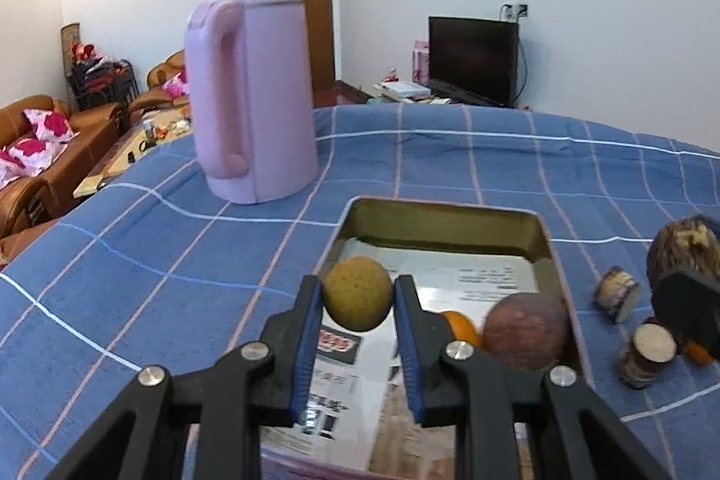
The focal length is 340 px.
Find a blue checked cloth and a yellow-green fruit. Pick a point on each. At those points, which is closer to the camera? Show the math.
Blue checked cloth: at (168, 275), depth ≈ 25.0 cm
Yellow-green fruit: at (358, 285), depth ≈ 11.1 cm
Compare the depths: 11.1 < 25.0
Answer: yellow-green fruit
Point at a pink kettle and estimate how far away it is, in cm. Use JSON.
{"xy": [246, 49], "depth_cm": 28.3}
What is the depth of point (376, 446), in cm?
13.9
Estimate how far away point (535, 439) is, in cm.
5.7
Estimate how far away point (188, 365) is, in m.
0.18
